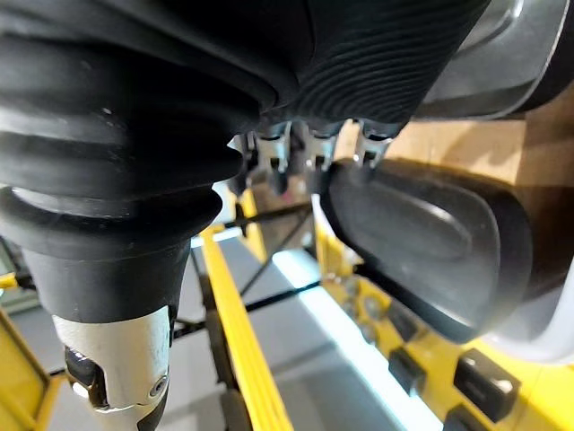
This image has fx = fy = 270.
- Is the ribbed sleeve at pixel (162, 108) nearer the camera than the point at (333, 108), or is it the reverse?
- The ribbed sleeve at pixel (162, 108)
- Along the viewing direction, how far away is the point at (498, 320), in inches?
- Roughly 8.0in
- Let me know whether the point at (468, 188) is farther from the camera than 5in.
- Yep
